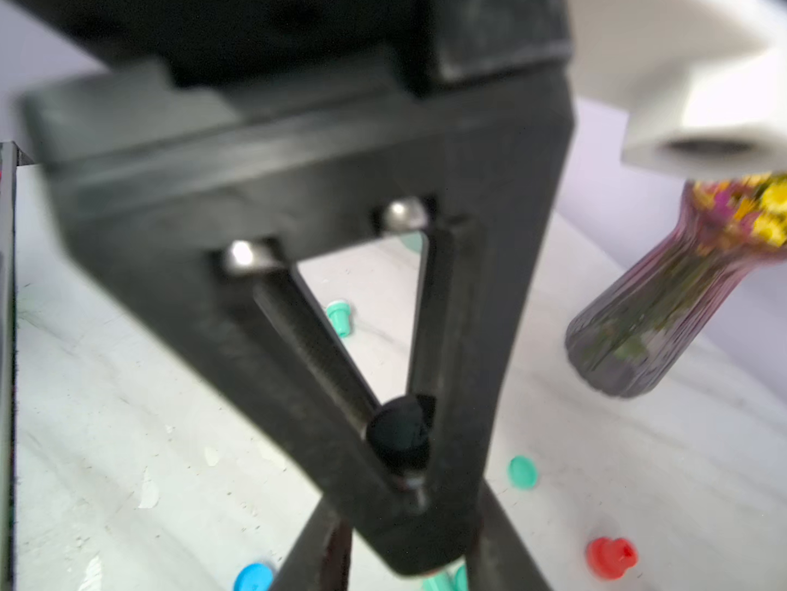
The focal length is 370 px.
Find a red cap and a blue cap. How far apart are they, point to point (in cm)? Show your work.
Red cap: at (612, 556), depth: about 28.6 cm
Blue cap: at (255, 577), depth: about 26.3 cm
Difference in the image plane: about 26.9 cm
Depth difference = 28.6 - 26.3 = 2.3 cm
Total distance = sqrt(difference in the image plane^2 + depth difference^2) = sqrt(26.9^2 + 2.3^2) = 27.0 cm
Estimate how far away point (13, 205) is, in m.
0.456
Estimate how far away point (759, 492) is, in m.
0.368
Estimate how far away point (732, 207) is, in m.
0.270
